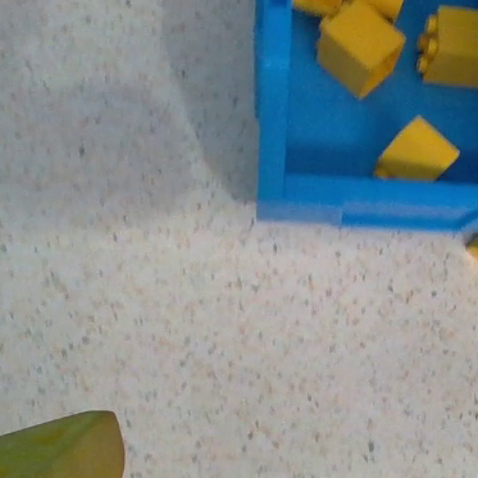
Q: From this view, does the small yellow lego at (359, 45) appear wider than 2 centimetres? Yes or no?
A: Yes
Q: left or right: which way should the small yellow lego at (359, 45) move to be centred horizontally in the shot?
A: left
